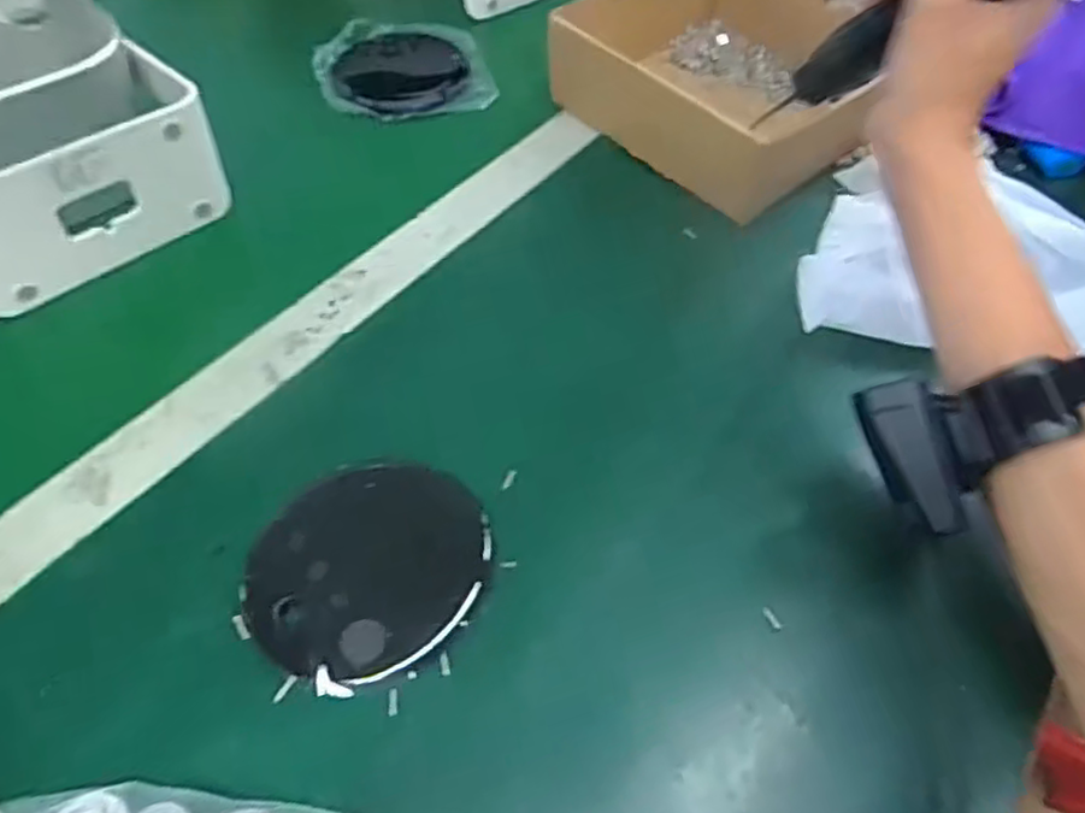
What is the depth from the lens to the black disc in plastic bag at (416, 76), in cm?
63.3
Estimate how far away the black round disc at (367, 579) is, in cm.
35.9
